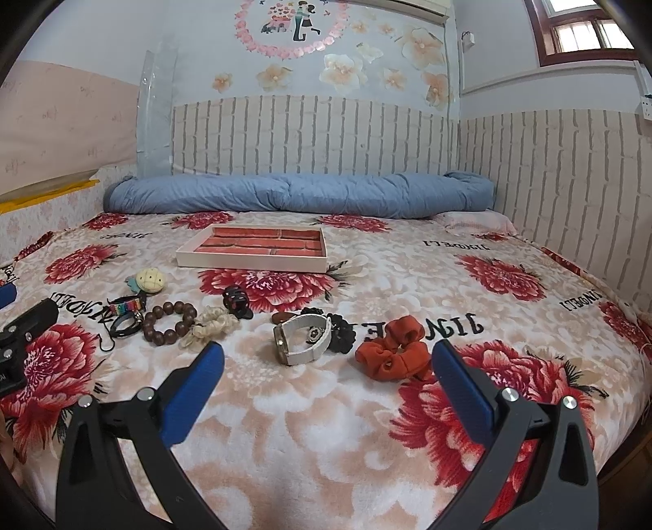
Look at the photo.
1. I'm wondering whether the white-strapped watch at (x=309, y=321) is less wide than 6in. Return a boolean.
true
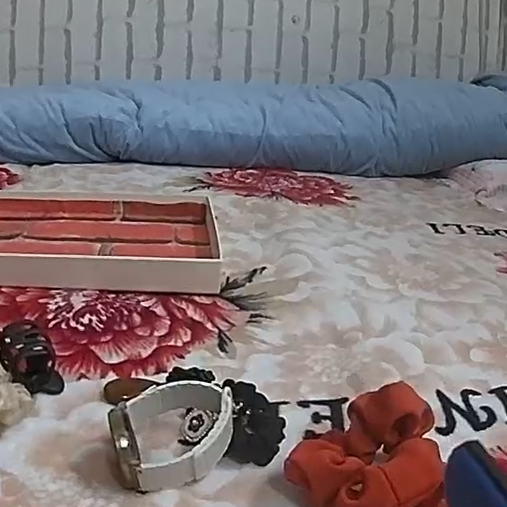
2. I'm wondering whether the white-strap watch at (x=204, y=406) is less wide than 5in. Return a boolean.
true
